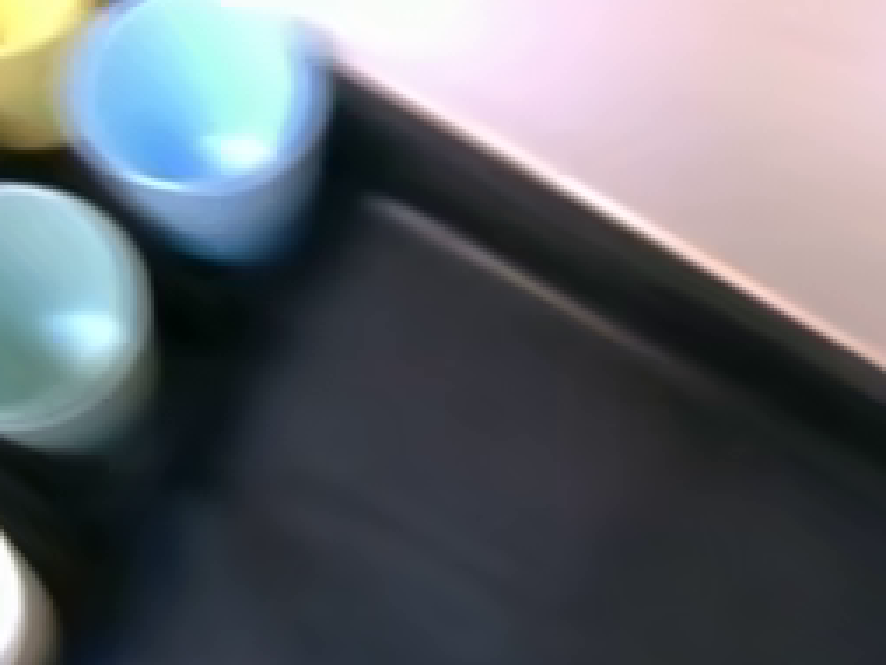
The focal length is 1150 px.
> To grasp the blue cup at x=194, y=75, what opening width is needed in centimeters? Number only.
7.7
